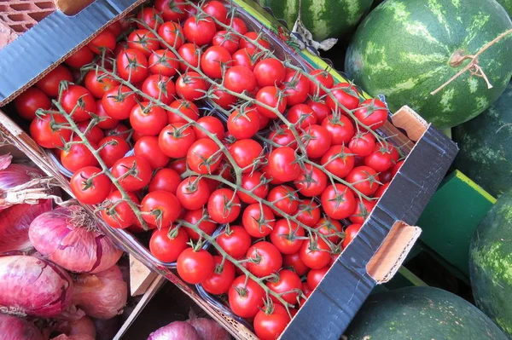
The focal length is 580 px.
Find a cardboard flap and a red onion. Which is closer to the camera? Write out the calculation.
Cardboard flap: at (392, 251), depth ~ 53.3 cm
Red onion: at (72, 240), depth ~ 61.4 cm
Compare the depths: 53.3 < 61.4
Closer: cardboard flap
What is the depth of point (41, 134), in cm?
54.2
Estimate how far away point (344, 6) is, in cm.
73.5
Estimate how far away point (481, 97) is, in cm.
67.6
